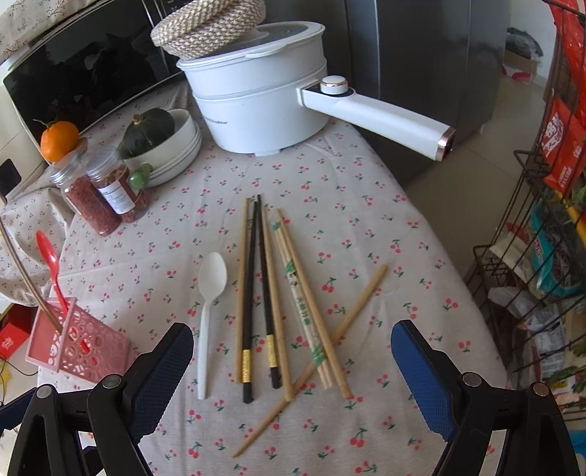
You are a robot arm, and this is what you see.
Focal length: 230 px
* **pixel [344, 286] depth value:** 27.3 cm
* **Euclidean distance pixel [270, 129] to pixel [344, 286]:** 25.4 cm
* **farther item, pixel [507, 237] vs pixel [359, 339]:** Pixel [507, 237]
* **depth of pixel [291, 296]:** 27.6 cm
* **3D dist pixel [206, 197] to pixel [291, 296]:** 21.2 cm
